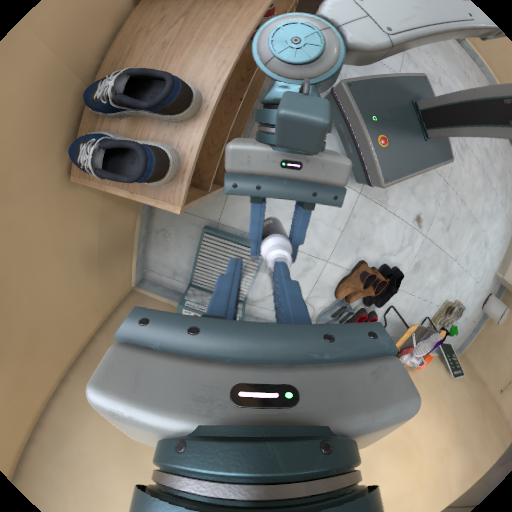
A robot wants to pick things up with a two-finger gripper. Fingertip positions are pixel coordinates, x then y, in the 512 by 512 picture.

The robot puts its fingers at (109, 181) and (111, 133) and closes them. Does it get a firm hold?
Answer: Yes

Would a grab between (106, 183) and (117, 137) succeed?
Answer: Yes

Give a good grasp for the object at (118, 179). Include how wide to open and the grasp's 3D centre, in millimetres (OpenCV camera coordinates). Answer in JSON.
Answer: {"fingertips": [[117, 185], [127, 134]], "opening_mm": 90, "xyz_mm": [-228, -162, 261]}

